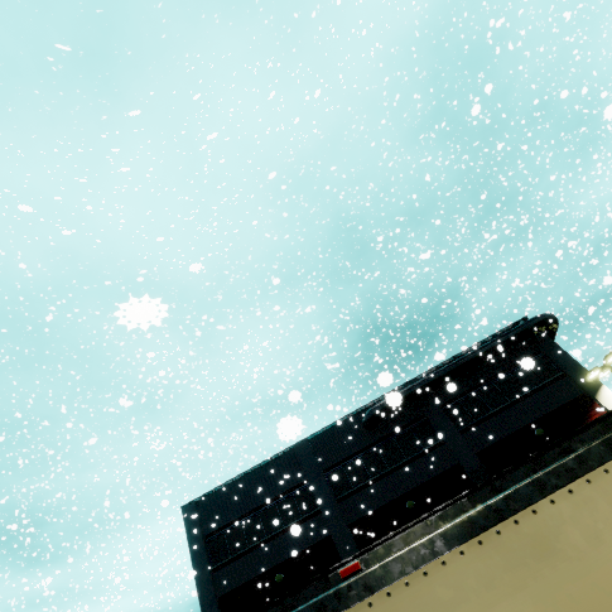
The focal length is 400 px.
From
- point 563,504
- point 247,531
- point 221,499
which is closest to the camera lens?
point 563,504

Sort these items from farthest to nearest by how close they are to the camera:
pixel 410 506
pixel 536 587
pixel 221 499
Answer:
1. pixel 221 499
2. pixel 410 506
3. pixel 536 587

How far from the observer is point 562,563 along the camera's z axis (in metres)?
2.14

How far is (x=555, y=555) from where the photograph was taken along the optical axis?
2.17m

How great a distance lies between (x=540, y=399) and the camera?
2294cm

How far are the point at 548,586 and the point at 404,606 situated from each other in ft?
2.49

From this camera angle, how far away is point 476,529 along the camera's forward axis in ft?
7.64

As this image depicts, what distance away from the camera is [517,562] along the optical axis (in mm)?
2193

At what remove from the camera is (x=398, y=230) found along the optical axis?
9.64m

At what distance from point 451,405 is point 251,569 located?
14647 millimetres

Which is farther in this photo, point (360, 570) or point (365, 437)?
point (365, 437)

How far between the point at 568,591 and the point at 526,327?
25.3 meters

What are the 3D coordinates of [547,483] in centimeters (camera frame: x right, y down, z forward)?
(142, 106, 237)

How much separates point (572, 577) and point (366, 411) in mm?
23115

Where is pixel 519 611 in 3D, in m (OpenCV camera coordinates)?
(1.11, 1.60, 2.07)

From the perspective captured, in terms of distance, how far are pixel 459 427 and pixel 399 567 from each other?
23.3 metres

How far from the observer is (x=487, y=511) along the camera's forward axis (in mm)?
2368

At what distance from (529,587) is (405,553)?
0.64 meters

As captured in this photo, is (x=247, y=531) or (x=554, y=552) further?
(x=247, y=531)

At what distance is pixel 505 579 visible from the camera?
2.16m

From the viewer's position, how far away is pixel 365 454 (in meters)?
23.9

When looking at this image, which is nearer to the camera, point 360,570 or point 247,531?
point 360,570

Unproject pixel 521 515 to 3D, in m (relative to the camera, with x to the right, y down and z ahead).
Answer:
(1.25, 1.23, 2.32)
